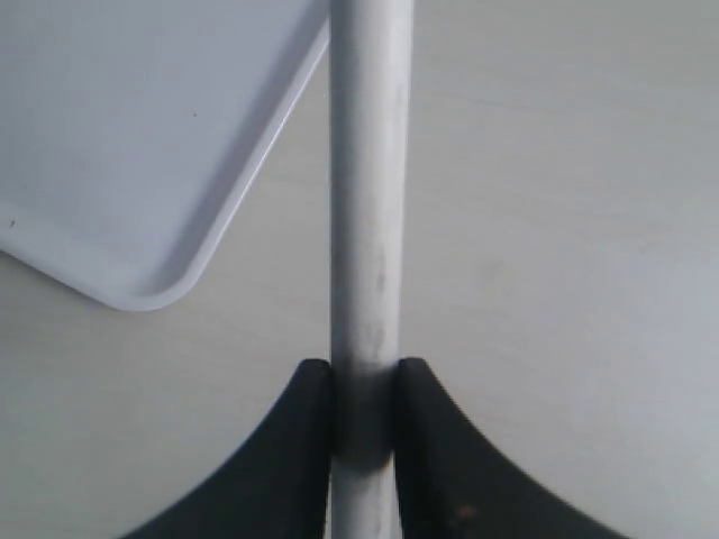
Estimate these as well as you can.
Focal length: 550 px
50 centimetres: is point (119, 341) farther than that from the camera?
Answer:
No.
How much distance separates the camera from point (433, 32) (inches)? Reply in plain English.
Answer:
In this image, the depth of point (433, 32) is roughly 10.8 inches.
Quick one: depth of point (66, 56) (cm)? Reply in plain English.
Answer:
Along the camera's viewing axis, point (66, 56) is 26.4 centimetres out.
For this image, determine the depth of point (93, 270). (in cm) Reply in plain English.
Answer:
Looking through the camera, point (93, 270) is about 26.0 centimetres away.
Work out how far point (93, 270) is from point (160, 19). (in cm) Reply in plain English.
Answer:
Point (160, 19) lies at a distance from point (93, 270) of about 12.3 centimetres.
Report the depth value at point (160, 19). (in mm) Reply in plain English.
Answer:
Seen from the camera, point (160, 19) lies at a depth of 267 millimetres.
